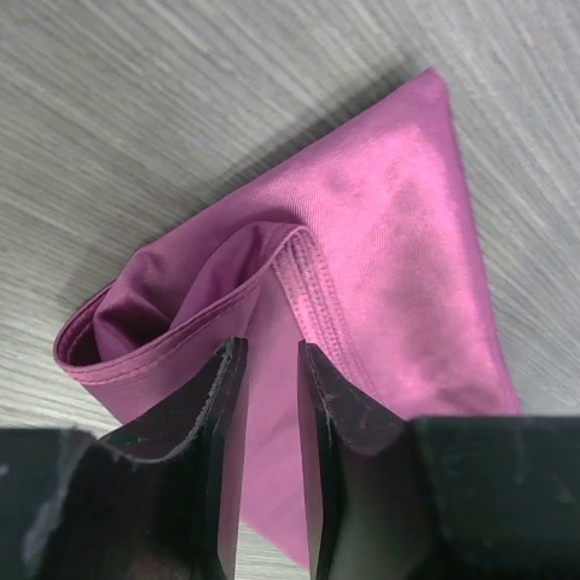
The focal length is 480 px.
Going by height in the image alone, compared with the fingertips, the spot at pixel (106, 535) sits lower.
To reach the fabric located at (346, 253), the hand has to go right.
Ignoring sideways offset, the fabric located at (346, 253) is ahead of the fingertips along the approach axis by 2 in.
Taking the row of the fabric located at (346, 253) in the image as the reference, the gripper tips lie below it.
